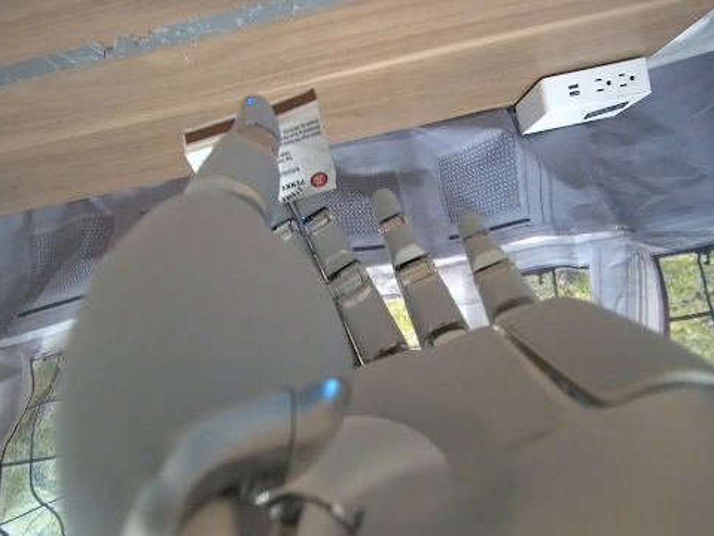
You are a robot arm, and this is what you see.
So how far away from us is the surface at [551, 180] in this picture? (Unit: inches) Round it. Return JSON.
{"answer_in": 19}

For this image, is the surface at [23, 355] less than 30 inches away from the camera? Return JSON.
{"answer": true}

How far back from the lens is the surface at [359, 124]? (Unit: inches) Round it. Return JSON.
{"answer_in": 19}

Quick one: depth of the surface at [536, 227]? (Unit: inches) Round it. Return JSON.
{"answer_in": 20}

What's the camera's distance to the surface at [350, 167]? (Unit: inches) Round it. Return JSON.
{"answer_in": 21}

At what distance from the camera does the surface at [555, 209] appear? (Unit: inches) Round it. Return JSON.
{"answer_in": 19}

